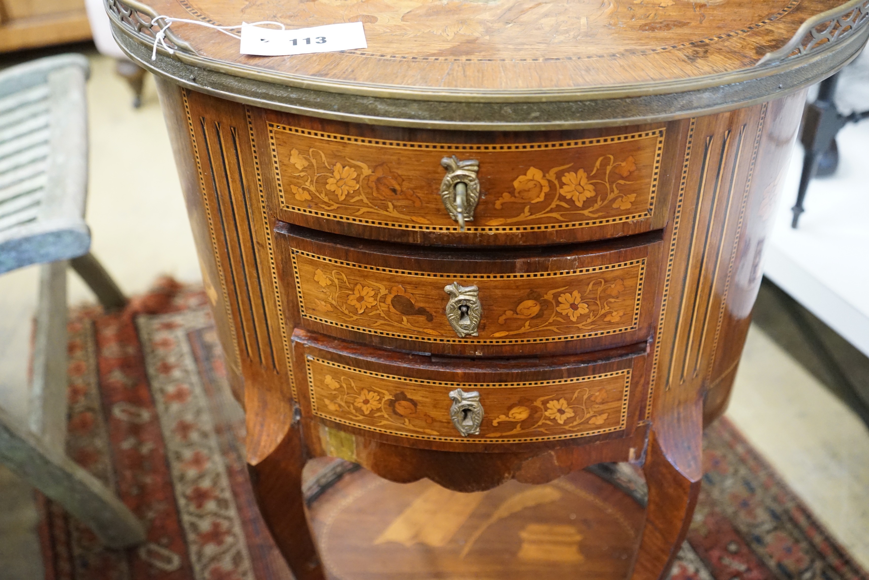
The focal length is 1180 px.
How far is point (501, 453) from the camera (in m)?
0.893
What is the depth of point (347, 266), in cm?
80.5
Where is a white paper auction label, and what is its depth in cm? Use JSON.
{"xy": [301, 39], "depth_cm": 77.5}
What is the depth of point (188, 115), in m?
0.807
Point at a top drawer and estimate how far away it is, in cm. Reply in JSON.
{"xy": [503, 177], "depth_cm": 74.4}
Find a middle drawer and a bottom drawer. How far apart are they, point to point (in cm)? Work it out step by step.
Middle drawer: pixel (471, 293), depth ~ 79.4 cm
Bottom drawer: pixel (467, 395), depth ~ 84.2 cm
Difference in the image plane ~ 7.2 cm
Depth difference = 84.2 - 79.4 = 4.8 cm
Straight-line distance = sqrt(difference in the image plane**2 + depth difference**2) = sqrt(7.2**2 + 4.8**2) = 8.7 cm
